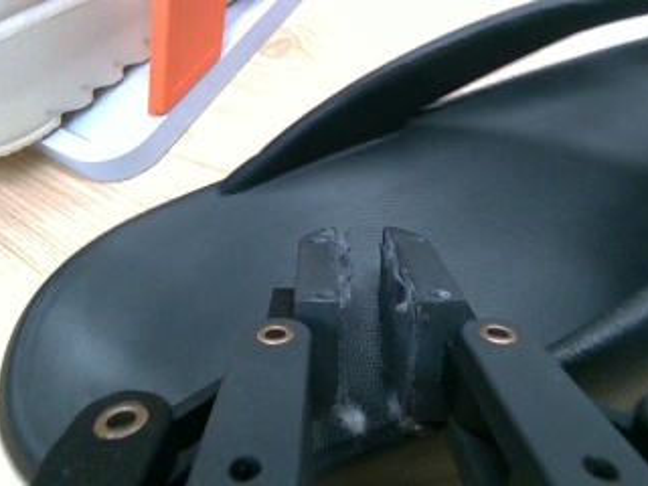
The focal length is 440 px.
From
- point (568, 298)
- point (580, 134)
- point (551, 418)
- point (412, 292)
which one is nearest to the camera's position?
point (551, 418)

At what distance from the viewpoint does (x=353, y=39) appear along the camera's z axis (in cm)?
19.6

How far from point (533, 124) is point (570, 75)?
3.2 centimetres

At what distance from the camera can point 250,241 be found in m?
0.140

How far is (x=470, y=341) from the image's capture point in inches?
2.80

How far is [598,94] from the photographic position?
0.159 metres

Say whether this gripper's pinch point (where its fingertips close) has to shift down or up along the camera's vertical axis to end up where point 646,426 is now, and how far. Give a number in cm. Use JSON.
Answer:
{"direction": "down", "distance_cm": 1.7}

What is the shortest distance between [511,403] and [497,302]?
0.050 m

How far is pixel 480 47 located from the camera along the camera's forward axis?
0.482 feet

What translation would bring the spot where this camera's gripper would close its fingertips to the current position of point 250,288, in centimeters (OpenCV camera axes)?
(-3.0, 0.6, 1.0)

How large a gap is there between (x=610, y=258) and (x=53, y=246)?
7.00 inches

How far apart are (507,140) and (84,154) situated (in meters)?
0.152

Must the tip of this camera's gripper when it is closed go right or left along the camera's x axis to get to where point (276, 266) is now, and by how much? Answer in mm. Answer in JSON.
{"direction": "left", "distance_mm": 23}

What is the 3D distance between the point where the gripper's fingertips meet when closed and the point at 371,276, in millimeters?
7

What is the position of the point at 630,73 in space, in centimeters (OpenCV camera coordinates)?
(11.4, -6.3, 16.2)

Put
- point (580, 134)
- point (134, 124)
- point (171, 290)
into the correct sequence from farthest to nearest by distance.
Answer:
point (134, 124), point (580, 134), point (171, 290)

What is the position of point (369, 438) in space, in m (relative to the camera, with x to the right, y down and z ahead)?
(0.009, 0.039, 0.087)

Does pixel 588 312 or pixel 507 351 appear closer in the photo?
pixel 507 351

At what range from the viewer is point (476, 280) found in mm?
111

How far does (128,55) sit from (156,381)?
0.445 ft

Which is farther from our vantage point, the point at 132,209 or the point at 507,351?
the point at 132,209

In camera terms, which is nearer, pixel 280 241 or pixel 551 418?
pixel 551 418

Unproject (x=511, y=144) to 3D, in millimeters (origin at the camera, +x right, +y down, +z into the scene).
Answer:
(63, -33, 147)

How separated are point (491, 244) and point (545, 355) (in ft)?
0.192

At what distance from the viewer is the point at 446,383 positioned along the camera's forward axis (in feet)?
0.258

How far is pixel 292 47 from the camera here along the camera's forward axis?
0.646 feet

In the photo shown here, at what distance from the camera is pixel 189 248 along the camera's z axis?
140mm
